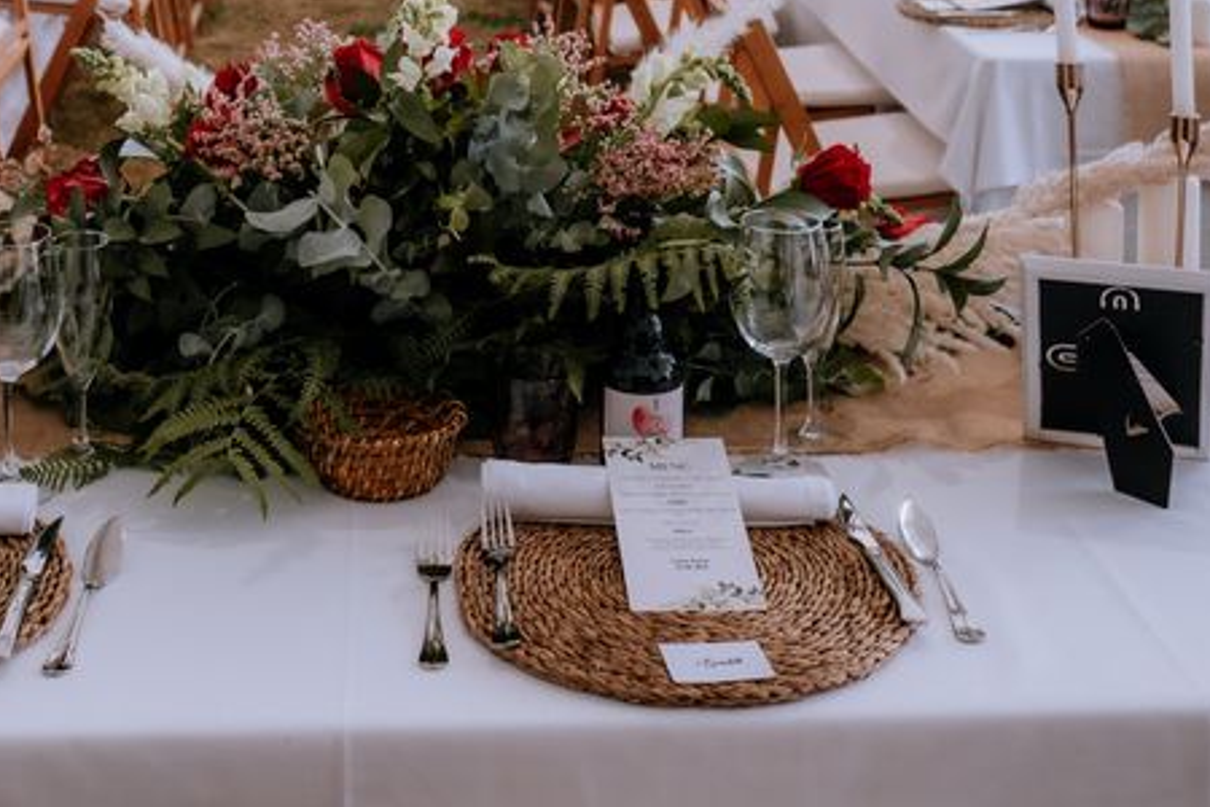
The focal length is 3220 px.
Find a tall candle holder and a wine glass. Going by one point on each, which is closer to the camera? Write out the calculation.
Tall candle holder: pixel (1071, 100), depth ≈ 275.8 cm
Wine glass: pixel (781, 305), depth ≈ 248.5 cm
Depths: 248.5 < 275.8
Closer to the camera: wine glass
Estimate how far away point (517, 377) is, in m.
2.587
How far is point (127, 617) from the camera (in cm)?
236.6
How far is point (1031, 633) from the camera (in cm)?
234.0
